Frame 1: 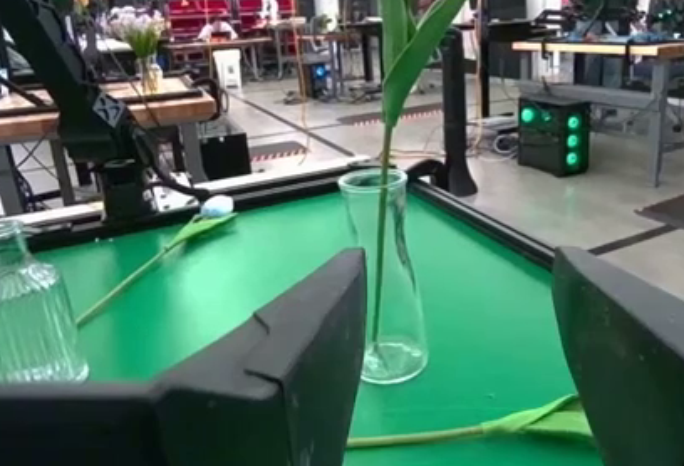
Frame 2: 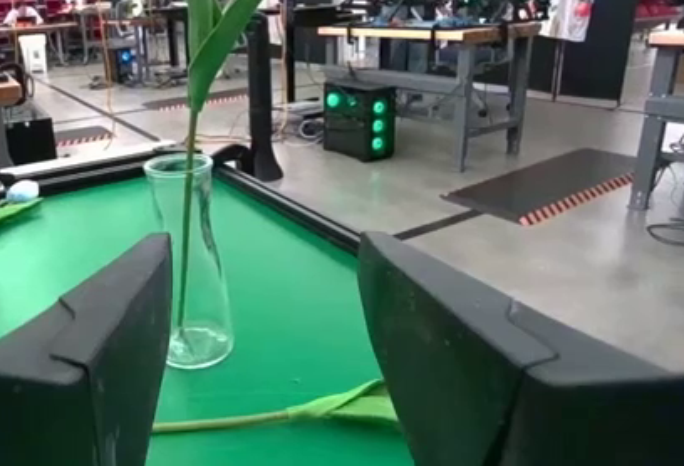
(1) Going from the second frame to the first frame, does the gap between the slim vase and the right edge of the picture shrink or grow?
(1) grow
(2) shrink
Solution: 2
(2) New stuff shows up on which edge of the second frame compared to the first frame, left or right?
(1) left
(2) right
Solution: 2
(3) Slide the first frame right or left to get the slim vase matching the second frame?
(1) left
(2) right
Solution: 1
